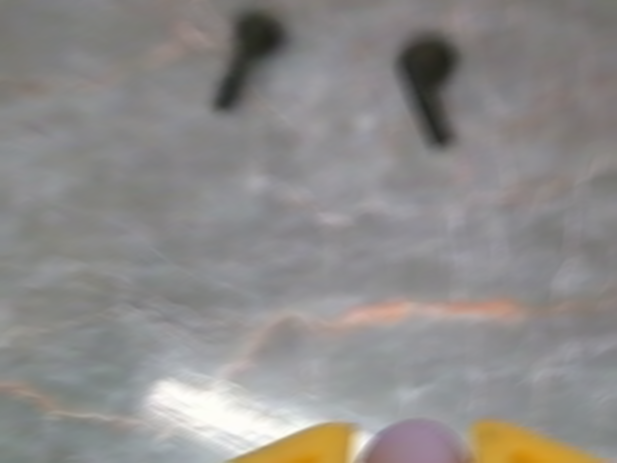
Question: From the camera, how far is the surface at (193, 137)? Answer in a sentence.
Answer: The camera is separated from the surface at (193, 137) by 24.8 centimeters.

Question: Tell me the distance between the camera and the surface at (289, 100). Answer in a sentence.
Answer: Relative to the camera, the surface at (289, 100) sits at a depth of 23.6 centimeters.

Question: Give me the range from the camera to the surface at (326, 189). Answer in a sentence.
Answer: The surface at (326, 189) sits 23.3 centimeters from the camera.

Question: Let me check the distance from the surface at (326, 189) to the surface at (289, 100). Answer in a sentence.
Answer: In the real scene, the surface at (326, 189) and the surface at (289, 100) are separated by 3.0 centimeters, point to point.

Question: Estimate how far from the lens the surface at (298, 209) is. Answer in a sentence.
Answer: Seen from the camera, the surface at (298, 209) lies at a depth of 23.7 centimeters.

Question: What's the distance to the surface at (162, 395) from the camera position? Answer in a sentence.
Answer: The z-distance from the camera to the surface at (162, 395) is 25.6 centimeters.

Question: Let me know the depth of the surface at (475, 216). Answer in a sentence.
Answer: The depth at the surface at (475, 216) is 21.8 centimeters.

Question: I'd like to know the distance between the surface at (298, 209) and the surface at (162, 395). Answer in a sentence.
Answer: A string stretched from the surface at (298, 209) to the surface at (162, 395) would measure 7.6 centimeters.

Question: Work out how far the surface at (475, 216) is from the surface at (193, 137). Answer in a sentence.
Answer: The surface at (193, 137) lies at a distance from the surface at (475, 216) of about 9.3 centimeters.

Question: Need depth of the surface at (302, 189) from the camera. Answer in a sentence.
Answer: The image puts the surface at (302, 189) at a depth of 23.6 centimeters.

